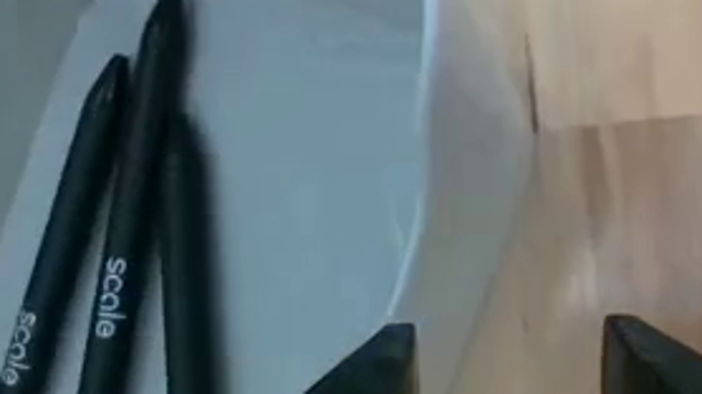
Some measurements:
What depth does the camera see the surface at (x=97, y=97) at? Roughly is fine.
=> Roughly 7 inches from the viewpoint.
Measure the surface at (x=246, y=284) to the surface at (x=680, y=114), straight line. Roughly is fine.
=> The distance is about 4 inches.
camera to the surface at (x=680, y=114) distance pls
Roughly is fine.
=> It's about 6 inches away.
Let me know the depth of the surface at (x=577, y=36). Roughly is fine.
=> Close to 6 inches.
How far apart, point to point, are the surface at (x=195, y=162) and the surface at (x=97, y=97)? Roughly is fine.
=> They're about 1 inch apart.
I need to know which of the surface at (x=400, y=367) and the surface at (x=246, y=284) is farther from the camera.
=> The surface at (x=246, y=284) is further.
